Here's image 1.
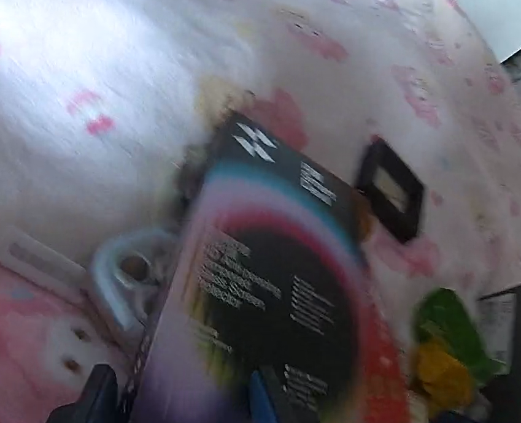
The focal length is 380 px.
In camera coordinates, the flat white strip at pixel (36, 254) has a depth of 124 millimetres.
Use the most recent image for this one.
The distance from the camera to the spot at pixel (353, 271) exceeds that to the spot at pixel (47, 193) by 52 millimetres.
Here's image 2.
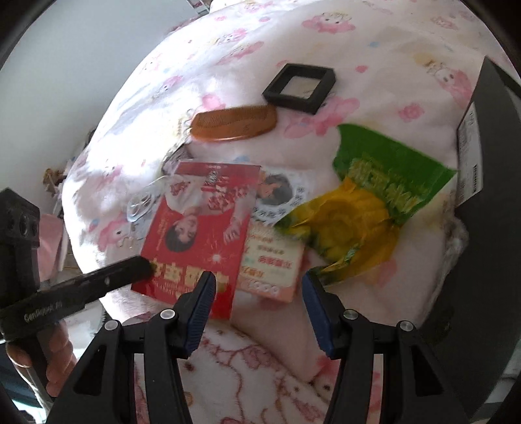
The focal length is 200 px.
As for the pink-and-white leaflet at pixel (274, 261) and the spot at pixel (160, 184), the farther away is the spot at pixel (160, 184).
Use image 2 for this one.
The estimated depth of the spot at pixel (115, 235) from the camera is 216 millimetres.
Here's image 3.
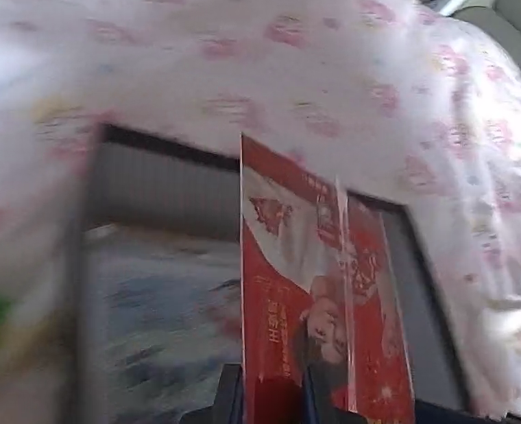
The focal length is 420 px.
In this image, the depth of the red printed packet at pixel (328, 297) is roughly 147 millimetres.
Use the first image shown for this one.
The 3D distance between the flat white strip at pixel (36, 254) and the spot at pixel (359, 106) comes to 296 millimetres.
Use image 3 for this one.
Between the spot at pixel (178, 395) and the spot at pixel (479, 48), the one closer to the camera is the spot at pixel (178, 395).
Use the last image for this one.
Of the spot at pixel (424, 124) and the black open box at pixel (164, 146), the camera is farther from the spot at pixel (424, 124).
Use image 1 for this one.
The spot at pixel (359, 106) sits 333 millimetres from the camera.
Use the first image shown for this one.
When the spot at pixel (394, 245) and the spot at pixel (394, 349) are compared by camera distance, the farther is the spot at pixel (394, 245).
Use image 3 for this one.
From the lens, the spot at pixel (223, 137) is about 467 millimetres away.
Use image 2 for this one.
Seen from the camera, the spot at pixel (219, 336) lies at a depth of 124 millimetres.
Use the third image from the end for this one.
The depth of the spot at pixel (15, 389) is 82 millimetres.
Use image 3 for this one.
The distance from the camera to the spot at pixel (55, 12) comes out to 442 millimetres.
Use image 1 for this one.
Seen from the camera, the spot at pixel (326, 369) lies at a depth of 144 millimetres.
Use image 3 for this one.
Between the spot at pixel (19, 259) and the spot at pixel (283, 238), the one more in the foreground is the spot at pixel (283, 238).
